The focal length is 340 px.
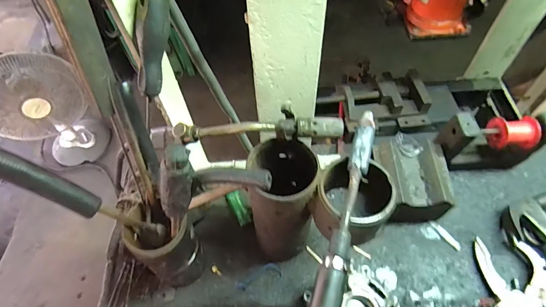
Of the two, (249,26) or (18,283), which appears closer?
(249,26)

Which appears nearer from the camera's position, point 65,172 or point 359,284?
point 359,284

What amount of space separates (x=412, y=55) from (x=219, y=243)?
1.623 m

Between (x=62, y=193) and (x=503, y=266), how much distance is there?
2.124 ft

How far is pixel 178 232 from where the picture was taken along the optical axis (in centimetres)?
41.5

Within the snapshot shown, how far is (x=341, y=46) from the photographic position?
2.135m

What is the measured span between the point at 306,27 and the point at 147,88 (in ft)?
1.044

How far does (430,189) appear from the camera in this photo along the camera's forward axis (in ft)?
1.773

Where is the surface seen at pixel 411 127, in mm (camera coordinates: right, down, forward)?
(362, -69, 880)

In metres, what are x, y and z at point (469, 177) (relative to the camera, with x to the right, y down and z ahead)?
(0.372, 0.046, 0.636)

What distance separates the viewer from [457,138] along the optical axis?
541mm

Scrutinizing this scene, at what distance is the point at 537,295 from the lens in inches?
19.74

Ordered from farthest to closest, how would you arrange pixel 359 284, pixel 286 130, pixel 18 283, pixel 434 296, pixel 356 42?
pixel 356 42, pixel 18 283, pixel 434 296, pixel 359 284, pixel 286 130

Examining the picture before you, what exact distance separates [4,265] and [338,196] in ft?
5.175

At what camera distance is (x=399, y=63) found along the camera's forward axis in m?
1.872

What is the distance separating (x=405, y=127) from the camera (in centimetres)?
89.2

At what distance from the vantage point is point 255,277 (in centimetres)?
54.5

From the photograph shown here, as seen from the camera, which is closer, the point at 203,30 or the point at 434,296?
the point at 434,296

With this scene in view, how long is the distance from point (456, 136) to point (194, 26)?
64.37 inches

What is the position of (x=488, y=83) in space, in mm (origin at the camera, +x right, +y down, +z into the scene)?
(678, -220, 1066)

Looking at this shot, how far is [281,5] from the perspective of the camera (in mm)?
537

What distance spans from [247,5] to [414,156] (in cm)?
36.9

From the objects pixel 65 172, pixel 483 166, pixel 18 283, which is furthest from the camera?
pixel 65 172
